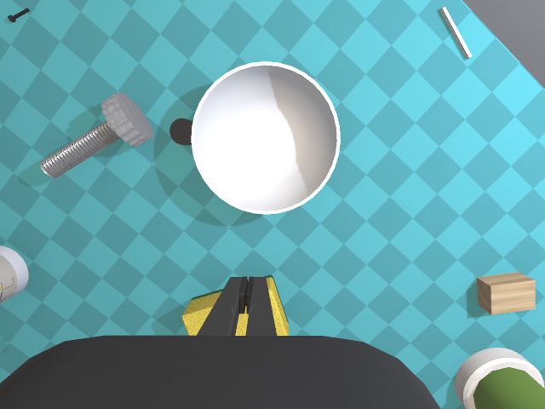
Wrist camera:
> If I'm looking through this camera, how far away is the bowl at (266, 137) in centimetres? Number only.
30.3
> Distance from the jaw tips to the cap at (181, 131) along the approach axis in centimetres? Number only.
16.9
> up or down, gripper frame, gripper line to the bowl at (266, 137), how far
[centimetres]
up by 7.5
